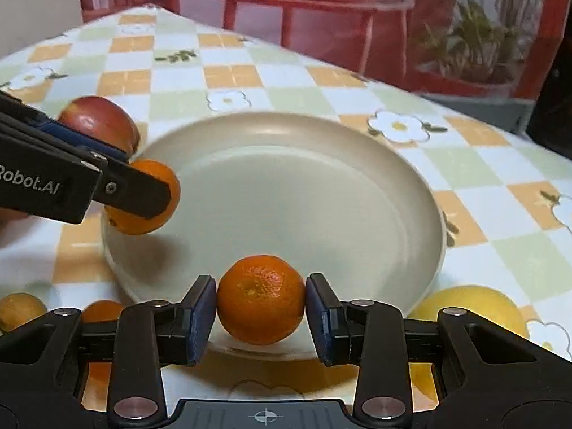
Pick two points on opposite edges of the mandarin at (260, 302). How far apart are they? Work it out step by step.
Real span ≈ 3.1 cm
Edges: (260, 255), (260, 345)
Apparent span = 345 - 255 = 90 px
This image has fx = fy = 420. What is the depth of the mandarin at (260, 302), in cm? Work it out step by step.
Distance from the camera = focal length · real span / apparent span = 420 · 3.1 / 90 = 14.5 cm
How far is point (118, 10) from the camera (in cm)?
79.7
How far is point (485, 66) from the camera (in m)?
0.991
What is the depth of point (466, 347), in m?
0.072
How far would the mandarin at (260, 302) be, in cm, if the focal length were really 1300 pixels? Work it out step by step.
Distance from the camera = focal length · real span / apparent span = 1300 · 3.1 / 90 = 44.8 cm
